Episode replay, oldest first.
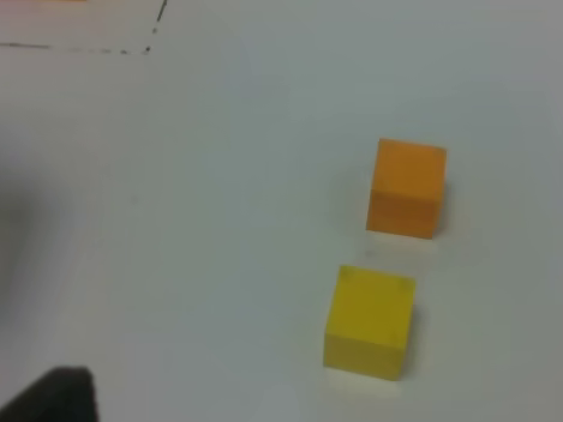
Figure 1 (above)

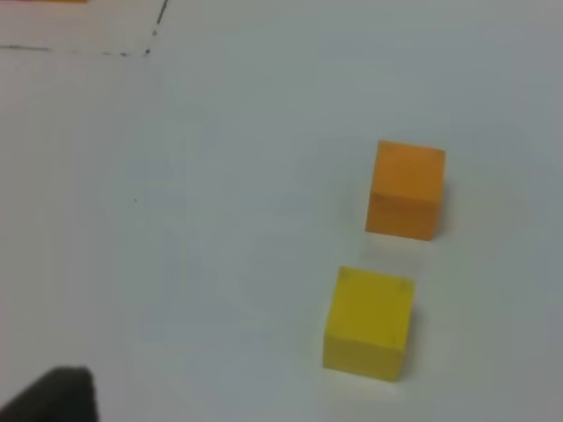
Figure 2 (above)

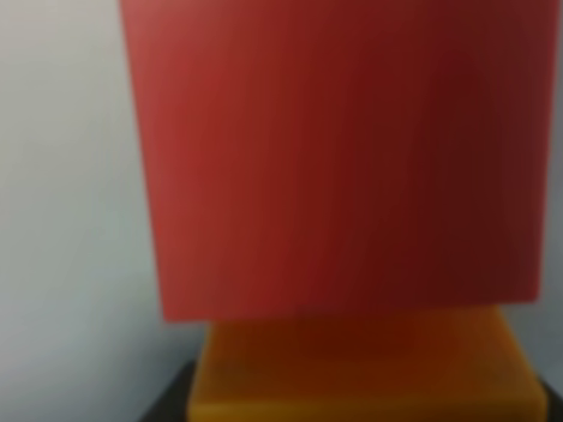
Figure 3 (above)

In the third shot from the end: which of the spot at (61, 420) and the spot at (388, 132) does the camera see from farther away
the spot at (388, 132)
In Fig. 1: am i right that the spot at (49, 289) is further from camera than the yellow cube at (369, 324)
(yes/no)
yes
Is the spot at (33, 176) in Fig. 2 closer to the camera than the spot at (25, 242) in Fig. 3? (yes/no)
no
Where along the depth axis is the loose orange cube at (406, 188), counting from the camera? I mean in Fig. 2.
16.3 inches
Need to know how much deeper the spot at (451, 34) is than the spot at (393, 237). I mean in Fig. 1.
4.9 inches
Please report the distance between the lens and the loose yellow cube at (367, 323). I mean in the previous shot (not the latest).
14.2 inches
